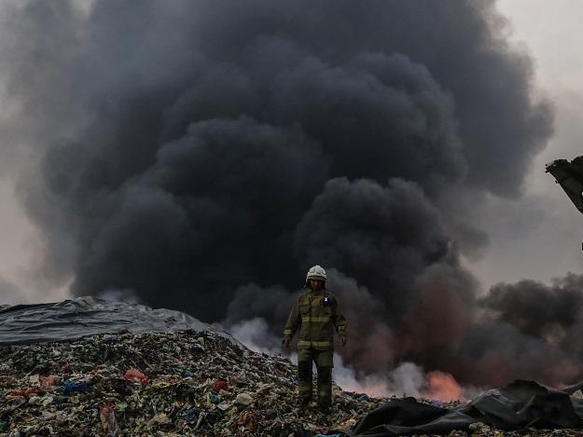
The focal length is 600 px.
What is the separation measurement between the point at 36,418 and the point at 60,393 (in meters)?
1.00

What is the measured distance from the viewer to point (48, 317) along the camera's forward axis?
17.0 meters

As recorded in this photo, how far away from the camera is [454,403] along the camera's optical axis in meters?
11.1

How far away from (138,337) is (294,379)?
3.98 meters

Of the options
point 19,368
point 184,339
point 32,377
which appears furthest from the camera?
point 184,339

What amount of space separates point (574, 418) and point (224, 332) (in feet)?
40.9

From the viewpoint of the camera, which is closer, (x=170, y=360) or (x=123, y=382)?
(x=123, y=382)

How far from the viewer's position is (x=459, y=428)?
665 centimetres

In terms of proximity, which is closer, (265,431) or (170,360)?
(265,431)

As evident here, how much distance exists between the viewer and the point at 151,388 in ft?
29.9

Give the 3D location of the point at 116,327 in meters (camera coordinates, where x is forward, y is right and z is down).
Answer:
(17.02, -4.97, 3.09)

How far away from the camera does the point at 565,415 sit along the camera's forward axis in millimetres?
6667

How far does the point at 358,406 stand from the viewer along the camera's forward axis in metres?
8.85

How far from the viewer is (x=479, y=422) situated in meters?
6.71

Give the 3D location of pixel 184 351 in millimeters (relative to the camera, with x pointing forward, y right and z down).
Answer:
(14420, -2579, 3210)

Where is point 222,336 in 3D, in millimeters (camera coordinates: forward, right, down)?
(16744, -1929, 3315)

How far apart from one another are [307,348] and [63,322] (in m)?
10.5

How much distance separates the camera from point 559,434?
627 centimetres

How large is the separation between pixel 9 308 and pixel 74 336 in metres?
3.28

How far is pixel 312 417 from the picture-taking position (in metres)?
8.22

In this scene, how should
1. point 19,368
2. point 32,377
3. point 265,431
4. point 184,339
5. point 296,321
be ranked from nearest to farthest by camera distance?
point 265,431, point 296,321, point 32,377, point 19,368, point 184,339

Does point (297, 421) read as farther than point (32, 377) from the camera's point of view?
No

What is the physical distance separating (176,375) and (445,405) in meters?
5.18
